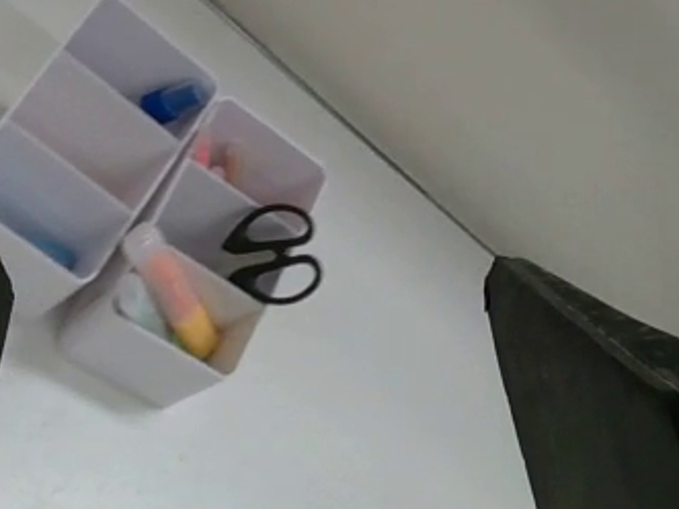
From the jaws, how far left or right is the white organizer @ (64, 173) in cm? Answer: The side offset from the fingertips to the white organizer @ (64, 173) works out to 11.8 centimeters left.
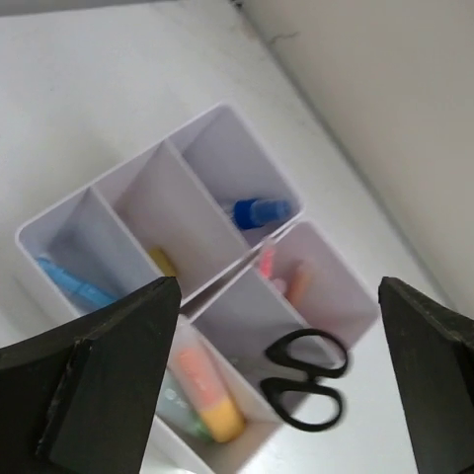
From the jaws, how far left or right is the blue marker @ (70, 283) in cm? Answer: The side offset from the fingertips to the blue marker @ (70, 283) works out to 15.3 centimeters left.
